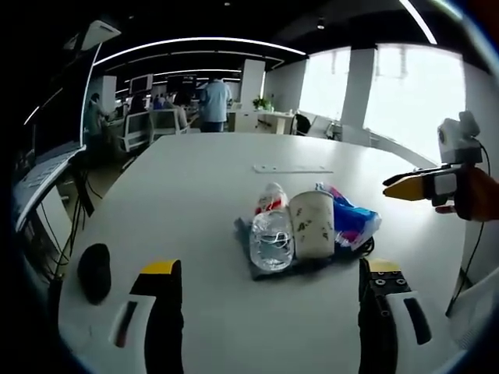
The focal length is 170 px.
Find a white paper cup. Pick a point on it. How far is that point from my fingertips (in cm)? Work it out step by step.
Where the fingertips would meet: pixel (261, 255), depth ~ 12.4 cm
White paper cup: pixel (310, 208), depth ~ 20.8 cm
Ahead = object depth - fingertip depth = 20.8 - 12.4 = 8.4 cm
Right of the fingertips ~ 6.3 cm
Down from the fingertips ~ -2.9 cm
Distance = sqrt(ahead**2 + right**2 + down**2) = sqrt(8.4**2 + 6.3**2 + (-2.9)**2) = 10.9 cm
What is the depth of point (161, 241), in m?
0.218
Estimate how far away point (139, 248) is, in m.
0.193
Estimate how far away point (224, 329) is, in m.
0.127
